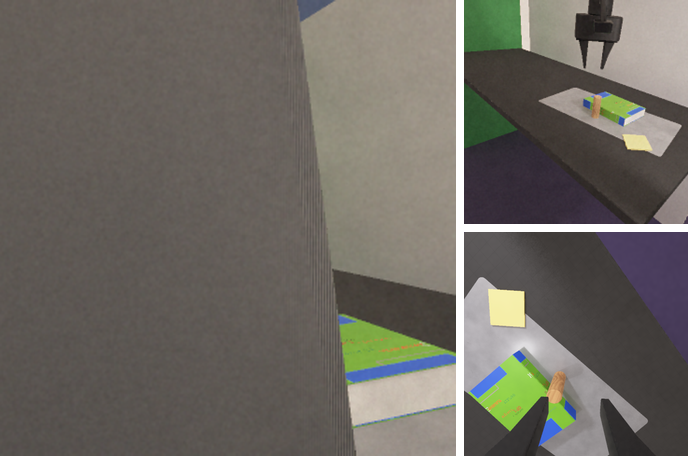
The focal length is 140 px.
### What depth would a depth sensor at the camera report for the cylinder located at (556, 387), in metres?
It's about 0.254 m away.

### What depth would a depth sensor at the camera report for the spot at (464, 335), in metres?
It's about 0.311 m away.

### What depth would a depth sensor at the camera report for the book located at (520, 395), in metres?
It's about 0.306 m away.

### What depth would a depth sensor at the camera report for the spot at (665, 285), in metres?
It's about 1.054 m away.

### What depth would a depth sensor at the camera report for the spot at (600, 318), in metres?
It's about 0.299 m away.

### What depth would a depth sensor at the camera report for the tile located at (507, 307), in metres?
It's about 0.292 m away.

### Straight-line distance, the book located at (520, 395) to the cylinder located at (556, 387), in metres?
0.106 m or so.

